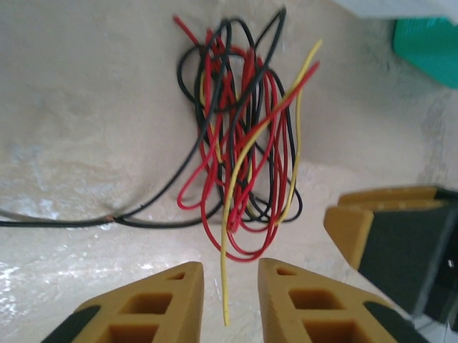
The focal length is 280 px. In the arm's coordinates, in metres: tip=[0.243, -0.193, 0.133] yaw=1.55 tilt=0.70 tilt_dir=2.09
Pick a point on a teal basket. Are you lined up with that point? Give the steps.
Teal basket: at (426, 42)
Where the gripper would land if it went straight down: (125, 202)
Gap right in the picture ≈ 0.314 m
Gap up in the picture ≈ 0.151 m
Picture right, in the arm's axes = (cos(yaw), sin(yaw)) = (cos(1.55), sin(1.55)) = (0.021, 1.000)
Picture up, in the arm's axes = (-sin(yaw), cos(yaw)) = (-1.000, 0.021)
Move = gap right × picture right + gap up × picture up = 0.314 × (0.021, 1.000) + 0.151 × (-1.000, 0.021) = (-0.144, 0.317) m
Target = tip + move = (0.243, -0.193) + (-0.144, 0.317) = (0.099, 0.124) m
Distance to move = √((-0.144)² + 0.317²) = 0.348 m
Lined up (within 0.02 m)? 0.348 ≥ 0.02, so no
